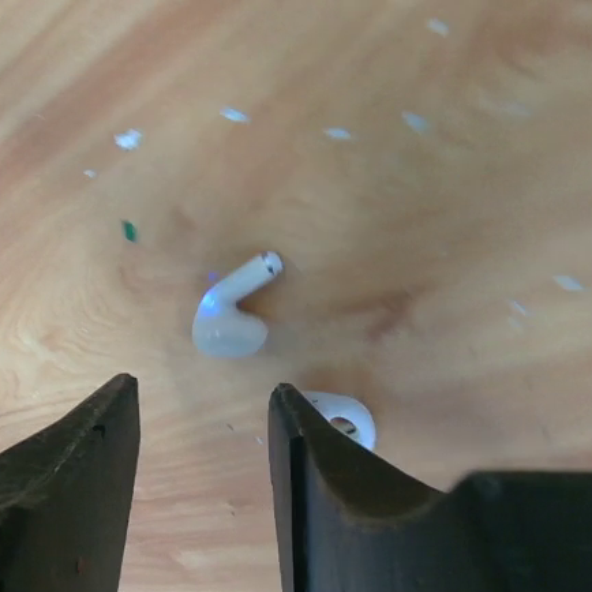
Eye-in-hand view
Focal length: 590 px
**Along the gripper's forward direction, how far do the fingertips have left to the glossy white earbud near (228, 333)? [inches]**
It's 0.5 inches.

**how far left or right do the fingers have to go to be in line with the glossy white earbud near (228, 333)
[inches]**
Estimate: 0.3 inches right.

